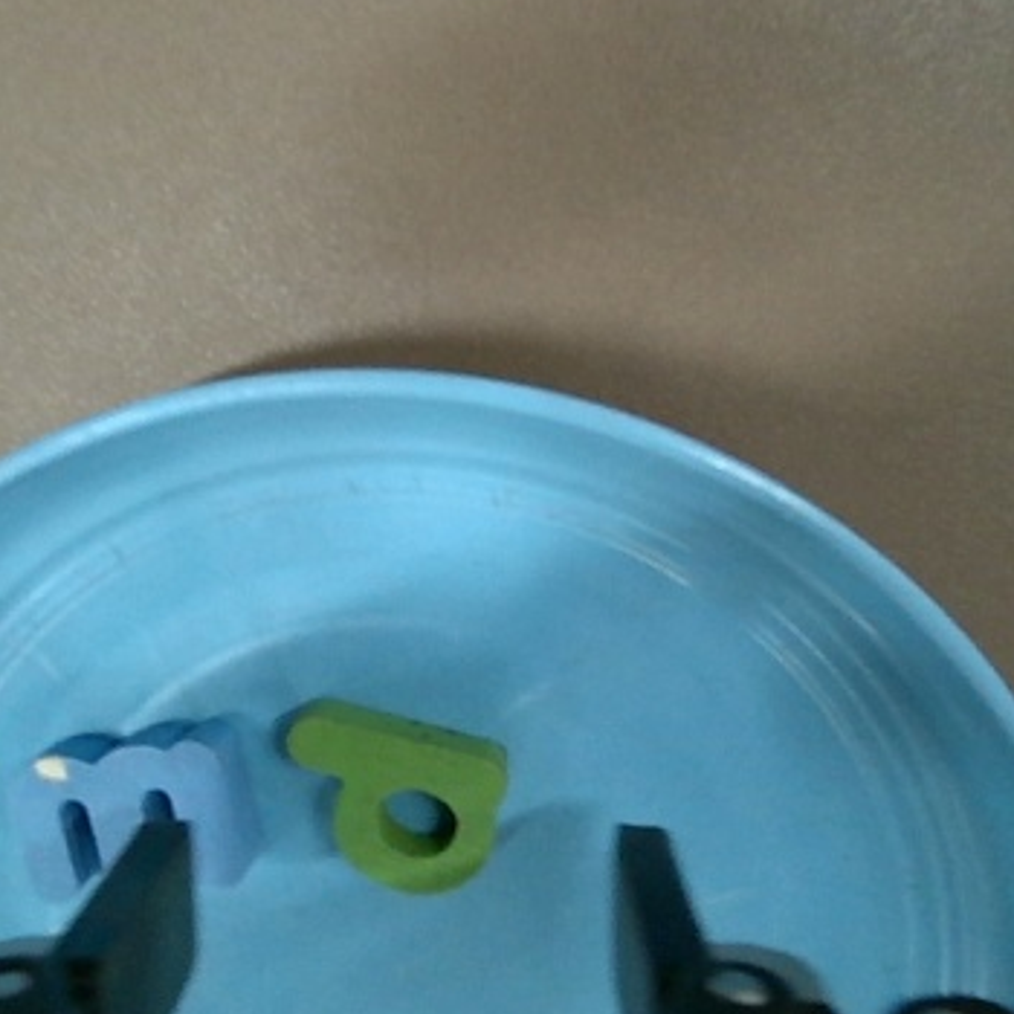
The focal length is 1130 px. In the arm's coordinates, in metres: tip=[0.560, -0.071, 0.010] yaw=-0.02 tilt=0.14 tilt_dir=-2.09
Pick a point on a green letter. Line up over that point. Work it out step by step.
Green letter: pixel (398, 792)
Where the gripper would land: (402, 905)
Offset right in the picture ≈ -0.001 m
Offset up in the picture ≈ 0.016 m
Picture right, in the arm's axes = (cos(yaw), sin(yaw)) = (cos(-0.02), sin(-0.02)) = (1.000, -0.020)
Picture up, in the arm's axes = (-sin(yaw), cos(yaw)) = (0.020, 1.000)
Move = offset right × picture right + offset up × picture up = -0.001 × (1.000, -0.020) + 0.016 × (0.020, 1.000) = (-0.001, 0.016) m
New position = tip + move = (0.560, -0.071) + (-0.001, 0.016) = (0.559, -0.055) m
Distance to move = √((-0.001)² + 0.016²) = 0.016 m
Lined up before the move (within 0.02 m)? 0.016 < 0.02, so yes
